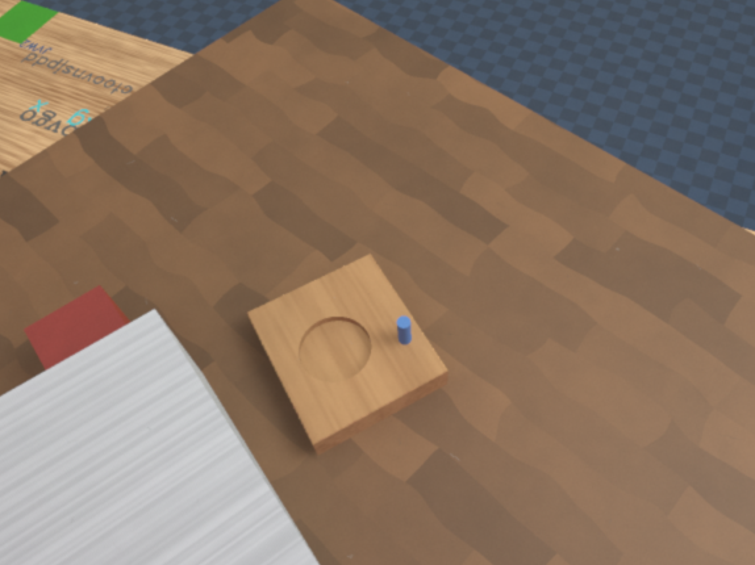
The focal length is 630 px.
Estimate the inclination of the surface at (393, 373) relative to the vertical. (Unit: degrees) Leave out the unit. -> 90
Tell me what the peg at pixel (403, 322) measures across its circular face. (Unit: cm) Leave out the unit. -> 0.6
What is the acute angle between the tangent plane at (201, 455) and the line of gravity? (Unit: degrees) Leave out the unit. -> 63
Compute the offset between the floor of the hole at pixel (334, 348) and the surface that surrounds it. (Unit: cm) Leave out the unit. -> 0.4
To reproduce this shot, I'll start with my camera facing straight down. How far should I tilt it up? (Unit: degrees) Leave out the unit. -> 32
